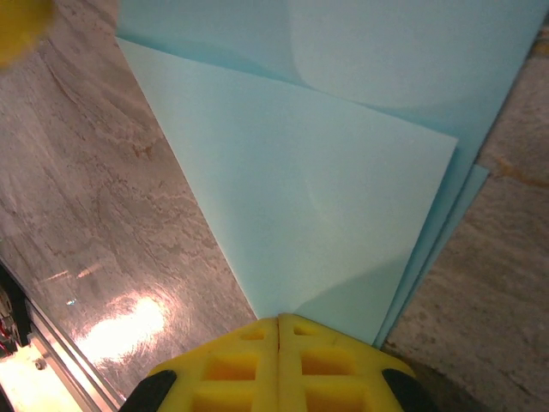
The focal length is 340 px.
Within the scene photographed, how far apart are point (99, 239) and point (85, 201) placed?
1.9 centimetres

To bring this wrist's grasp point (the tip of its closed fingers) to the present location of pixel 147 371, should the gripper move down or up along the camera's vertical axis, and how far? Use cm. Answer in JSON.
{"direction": "down", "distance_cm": 4.8}

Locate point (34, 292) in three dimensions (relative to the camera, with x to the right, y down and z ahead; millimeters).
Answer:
(-196, 70, 270)

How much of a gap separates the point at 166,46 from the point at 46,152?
11.7cm

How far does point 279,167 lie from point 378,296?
3.7 cm

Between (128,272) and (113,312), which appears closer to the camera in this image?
(128,272)

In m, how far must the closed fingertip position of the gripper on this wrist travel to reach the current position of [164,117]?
0.072

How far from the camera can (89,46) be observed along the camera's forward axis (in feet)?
0.386

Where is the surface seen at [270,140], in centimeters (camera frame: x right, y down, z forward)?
(-0.1, -1.6, 8.0)

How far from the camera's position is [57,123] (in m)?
0.152

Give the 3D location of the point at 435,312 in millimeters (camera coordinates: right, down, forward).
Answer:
(32, 21, 66)

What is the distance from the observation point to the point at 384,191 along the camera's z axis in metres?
0.066

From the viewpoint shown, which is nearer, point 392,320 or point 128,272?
point 392,320

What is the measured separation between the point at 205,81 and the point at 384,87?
0.156 feet

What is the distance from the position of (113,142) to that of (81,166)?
36mm

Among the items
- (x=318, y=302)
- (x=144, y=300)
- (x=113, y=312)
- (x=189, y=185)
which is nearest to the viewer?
(x=318, y=302)

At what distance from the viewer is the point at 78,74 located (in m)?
0.128

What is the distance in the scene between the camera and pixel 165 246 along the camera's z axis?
0.402 feet

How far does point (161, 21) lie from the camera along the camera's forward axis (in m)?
0.091

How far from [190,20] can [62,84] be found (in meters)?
0.087

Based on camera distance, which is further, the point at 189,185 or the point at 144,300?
the point at 144,300

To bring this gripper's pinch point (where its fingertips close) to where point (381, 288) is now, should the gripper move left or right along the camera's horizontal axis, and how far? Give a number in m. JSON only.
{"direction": "right", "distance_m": 0.022}

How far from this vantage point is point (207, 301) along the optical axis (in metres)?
0.116

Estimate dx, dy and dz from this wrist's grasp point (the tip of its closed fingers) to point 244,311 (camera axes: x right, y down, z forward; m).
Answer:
(-0.011, -0.003, 0.011)

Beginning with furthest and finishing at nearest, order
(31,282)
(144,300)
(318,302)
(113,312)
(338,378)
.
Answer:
(31,282), (113,312), (144,300), (318,302), (338,378)

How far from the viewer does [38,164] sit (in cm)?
18.3

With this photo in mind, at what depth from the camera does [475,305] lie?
61mm
